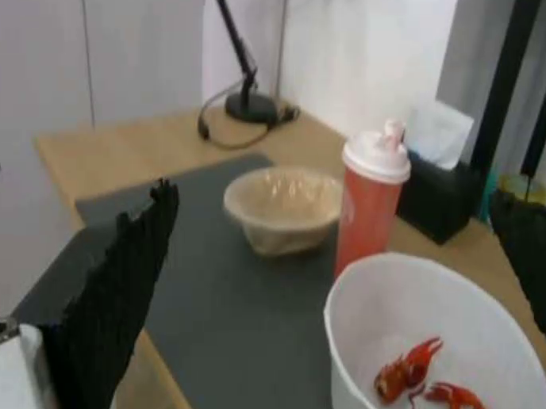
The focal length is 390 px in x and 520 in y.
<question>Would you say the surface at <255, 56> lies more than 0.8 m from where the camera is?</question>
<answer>yep</answer>
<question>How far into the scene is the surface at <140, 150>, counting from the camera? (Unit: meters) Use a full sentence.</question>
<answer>The surface at <140, 150> lies at roughly 0.85 m from the camera.</answer>
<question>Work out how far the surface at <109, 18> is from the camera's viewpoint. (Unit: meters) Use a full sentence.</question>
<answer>The distance from the camera to the surface at <109, 18> comes out to 1.24 m.</answer>
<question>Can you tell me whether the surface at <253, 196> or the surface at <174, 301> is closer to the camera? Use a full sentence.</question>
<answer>Between the surface at <253, 196> and the surface at <174, 301>, the one that comes first in depth is the surface at <174, 301>.</answer>
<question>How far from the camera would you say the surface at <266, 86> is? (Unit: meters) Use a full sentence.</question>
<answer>The surface at <266, 86> appears at a camera distance of 1.25 m.</answer>
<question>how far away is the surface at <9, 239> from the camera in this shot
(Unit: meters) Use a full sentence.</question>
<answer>Judging by eye, the surface at <9, 239> is 1.28 m from the camera.</answer>
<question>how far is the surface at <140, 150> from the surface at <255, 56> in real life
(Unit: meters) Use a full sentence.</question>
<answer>The surface at <255, 56> and the surface at <140, 150> sit about 0.54 m from each other.</answer>
